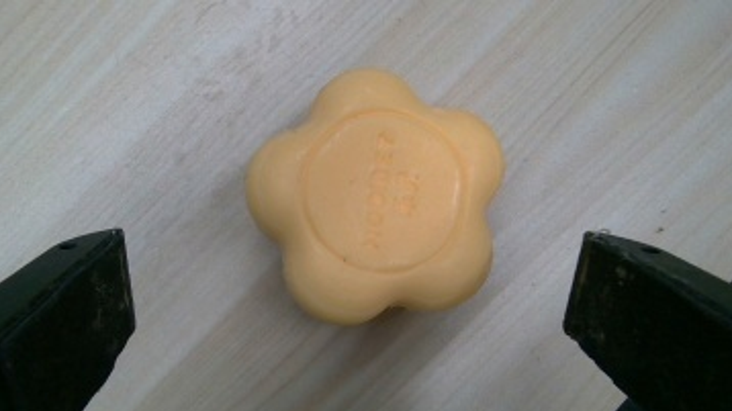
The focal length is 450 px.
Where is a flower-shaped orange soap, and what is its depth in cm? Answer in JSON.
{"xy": [373, 211], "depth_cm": 10.2}
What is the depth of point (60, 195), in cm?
13.5
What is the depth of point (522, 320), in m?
0.135
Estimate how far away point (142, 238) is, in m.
0.134
